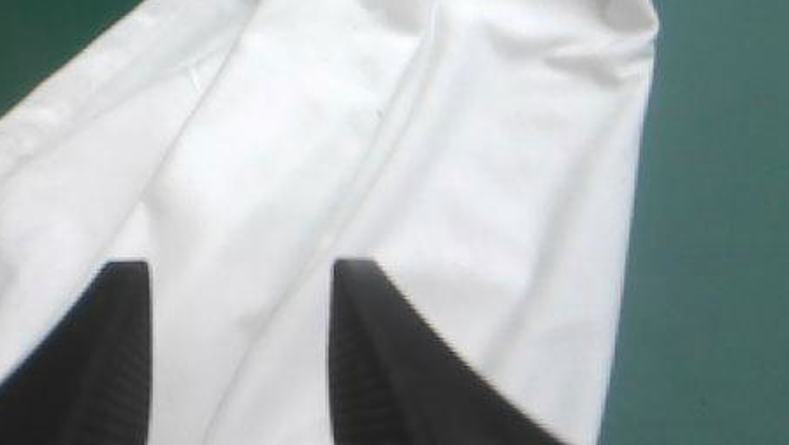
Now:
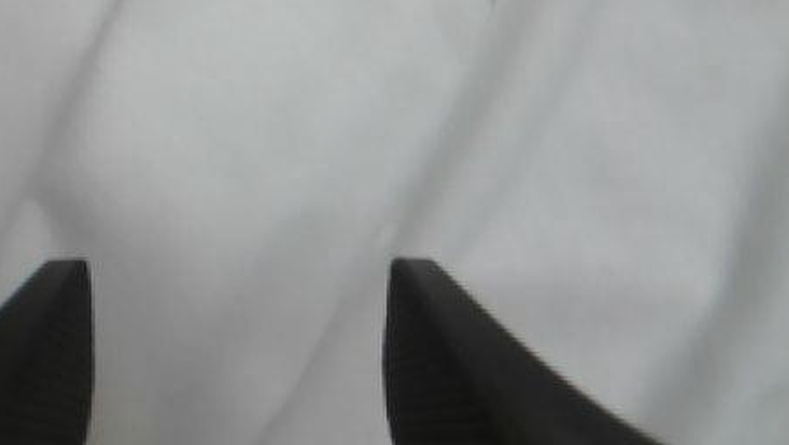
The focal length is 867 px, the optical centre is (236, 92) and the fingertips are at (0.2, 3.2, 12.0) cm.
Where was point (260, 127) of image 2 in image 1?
[255, 171]
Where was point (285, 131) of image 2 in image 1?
[267, 173]
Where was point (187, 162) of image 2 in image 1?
[216, 185]
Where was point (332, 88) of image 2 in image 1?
[293, 154]
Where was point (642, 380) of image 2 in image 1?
[480, 330]
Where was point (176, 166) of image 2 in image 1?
[211, 186]
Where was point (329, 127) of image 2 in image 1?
[290, 172]
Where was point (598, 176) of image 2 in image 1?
[451, 214]
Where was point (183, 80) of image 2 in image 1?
[218, 148]
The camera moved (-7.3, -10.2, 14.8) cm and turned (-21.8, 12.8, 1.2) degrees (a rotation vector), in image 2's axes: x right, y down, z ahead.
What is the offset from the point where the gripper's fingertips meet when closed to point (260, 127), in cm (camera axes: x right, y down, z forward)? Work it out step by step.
Same point in image 1: (255, 171)
Lens distortion: small
Corrected for the turn = (255, 171) rotated by (21.8, -12.8, -1.2) degrees = (51, -168)
Parallax in y = -168 - 127 = -295 px
Pixels from centre = -168 - 92 = -260 px
Depth = (focal length * move down - pixels from centre * move ahead) / parallax = (867 * (-10.2) - (-260) * 14.8) / (-295) = (-8843.4 - (-3848)) / (-295) = -4995.4 / (-295) = 16.9 cm
Right of the camera = (x - centre x) * depth / focal length = (260 - 236) * 16.9 / 867 = 0.5 cm
Down from the camera = (y - centre y) * depth / focal length = (127 - 92) * 16.9 / 867 = 0.7 cm
From the fingertips = (right, down, depth) - fingertips = (0.5, 0.7, 16.9) - (0.2, 3.2, 12.0) = (0.3, -2.5, 4.9) cm
Would closing now pinch that exact spot? no
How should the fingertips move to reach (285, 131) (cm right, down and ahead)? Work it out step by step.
Same point in image 1: (267, 173)
Lens distortion: small
Corrected for the turn = (267, 173) rotated by (21.8, -12.8, -1.2) degrees = (64, -166)
Parallax in y = -166 - 131 = -297 px
Pixels from centre = -166 - 92 = -258 px
Depth = (focal length * move down - pixels from centre * move ahead) / parallax = (867 * (-10.2) - (-258) * 14.8) / (-297) = (-8843.4 - (-3818.4)) / (-297) = -5025 / (-297) = 16.9 cm
Right of the camera = (x - centre x) * depth / focal length = (285 - 236) * 16.9 / 867 = 1.0 cm
Down from the camera = (y - centre y) * depth / focal length = (131 - 92) * 16.9 / 867 = 0.8 cm
From the fingertips = (right, down, depth) - fingertips = (1.0, 0.8, 16.9) - (0.2, 3.2, 12.0) = (0.8, -2.4, 4.9) cm
Would closing now pinch that exact spot? no
